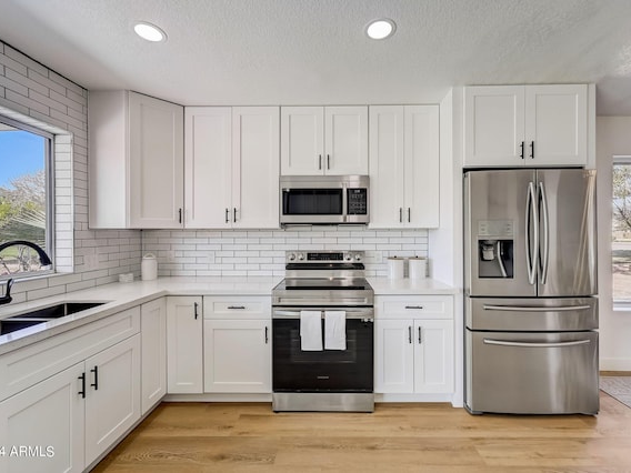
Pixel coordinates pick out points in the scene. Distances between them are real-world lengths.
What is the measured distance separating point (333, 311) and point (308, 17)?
1.83m

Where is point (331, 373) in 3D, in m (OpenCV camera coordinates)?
(0.12, 1.01, 2.47)

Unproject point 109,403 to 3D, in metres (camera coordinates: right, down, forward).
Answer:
(-1.16, 0.94, 1.95)

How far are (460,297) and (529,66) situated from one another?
5.40 feet

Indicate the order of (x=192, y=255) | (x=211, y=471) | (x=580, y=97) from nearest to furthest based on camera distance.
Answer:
(x=211, y=471) < (x=580, y=97) < (x=192, y=255)

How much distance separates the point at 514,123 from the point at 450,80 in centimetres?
58

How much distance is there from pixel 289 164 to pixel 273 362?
5.26 ft

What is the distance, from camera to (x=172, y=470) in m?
1.93

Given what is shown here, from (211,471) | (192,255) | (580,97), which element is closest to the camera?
(211,471)

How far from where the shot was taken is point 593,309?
2288 mm

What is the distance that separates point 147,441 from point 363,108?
2.89m

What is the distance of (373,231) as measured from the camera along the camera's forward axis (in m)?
3.16

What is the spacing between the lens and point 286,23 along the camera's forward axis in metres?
1.78

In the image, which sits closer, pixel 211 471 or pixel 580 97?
pixel 211 471

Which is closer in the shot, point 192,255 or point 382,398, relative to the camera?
point 382,398

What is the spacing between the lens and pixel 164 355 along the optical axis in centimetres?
255

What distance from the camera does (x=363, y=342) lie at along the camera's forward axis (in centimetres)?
247

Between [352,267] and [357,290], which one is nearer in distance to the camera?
[357,290]

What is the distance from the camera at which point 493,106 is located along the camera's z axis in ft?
8.02

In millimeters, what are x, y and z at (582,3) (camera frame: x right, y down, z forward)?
(1293, -1125, 1575)

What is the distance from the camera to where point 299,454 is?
203 cm

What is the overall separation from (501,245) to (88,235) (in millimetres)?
3106

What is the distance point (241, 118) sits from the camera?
2.95 metres
